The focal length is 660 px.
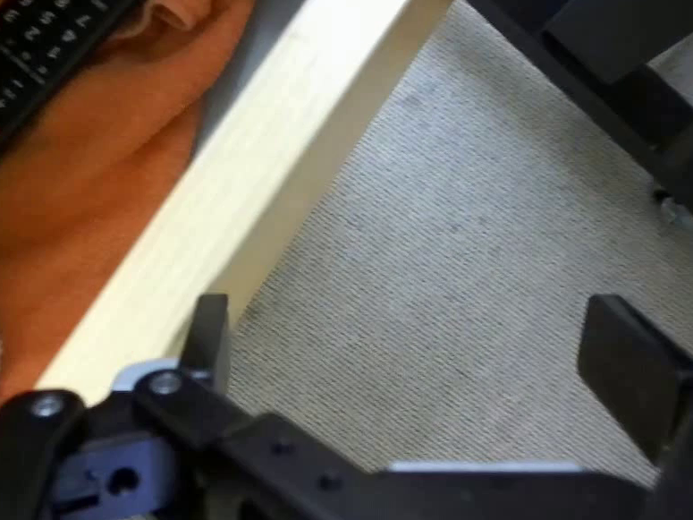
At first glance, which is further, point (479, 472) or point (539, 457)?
point (539, 457)

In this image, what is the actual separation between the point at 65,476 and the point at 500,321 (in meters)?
0.907

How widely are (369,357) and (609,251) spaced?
14.91 inches

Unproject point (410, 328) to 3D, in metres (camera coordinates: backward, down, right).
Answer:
(-0.951, 0.097, 0.089)

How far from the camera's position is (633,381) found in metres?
0.144

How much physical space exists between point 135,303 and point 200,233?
2.3cm

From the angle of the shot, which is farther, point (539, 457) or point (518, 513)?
point (539, 457)

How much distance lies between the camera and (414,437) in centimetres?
94.6

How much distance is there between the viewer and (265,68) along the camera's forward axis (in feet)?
0.536

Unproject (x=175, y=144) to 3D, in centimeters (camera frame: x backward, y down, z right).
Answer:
(-32.9, -5.9, -8.8)

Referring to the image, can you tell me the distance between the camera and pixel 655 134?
3.019 feet

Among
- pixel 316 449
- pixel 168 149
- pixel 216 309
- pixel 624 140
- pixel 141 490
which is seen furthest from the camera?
pixel 624 140

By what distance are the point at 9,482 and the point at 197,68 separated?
268 mm

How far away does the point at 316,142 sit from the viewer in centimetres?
16.4

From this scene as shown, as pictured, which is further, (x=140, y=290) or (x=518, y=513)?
(x=140, y=290)

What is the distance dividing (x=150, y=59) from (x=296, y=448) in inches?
10.94

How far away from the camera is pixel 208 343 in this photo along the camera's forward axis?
12.9 cm

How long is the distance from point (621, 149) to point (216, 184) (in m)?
0.952

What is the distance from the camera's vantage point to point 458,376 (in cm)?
95.5

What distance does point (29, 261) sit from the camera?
304 millimetres

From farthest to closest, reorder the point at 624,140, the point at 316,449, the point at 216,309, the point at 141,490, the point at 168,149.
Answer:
the point at 624,140
the point at 168,149
the point at 216,309
the point at 141,490
the point at 316,449

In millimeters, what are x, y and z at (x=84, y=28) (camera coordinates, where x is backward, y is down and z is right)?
(-303, -112, -126)

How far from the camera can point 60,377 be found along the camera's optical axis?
0.153 metres
